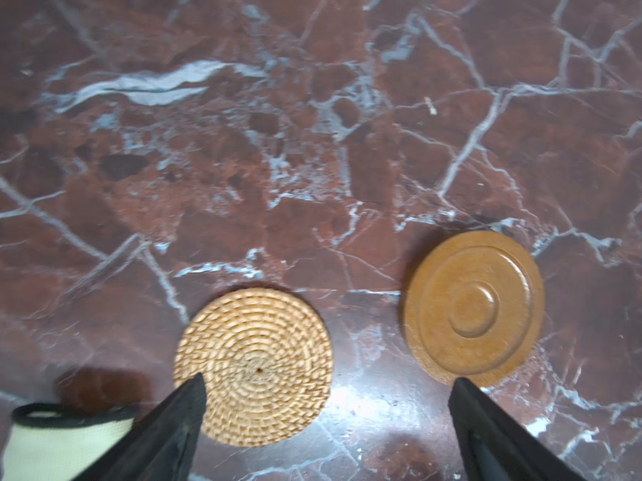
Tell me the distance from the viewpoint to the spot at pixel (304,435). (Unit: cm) 20.1
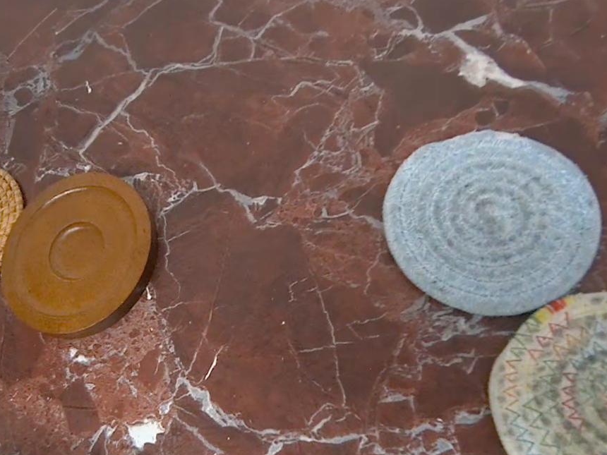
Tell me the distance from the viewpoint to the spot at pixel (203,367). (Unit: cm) 26.7
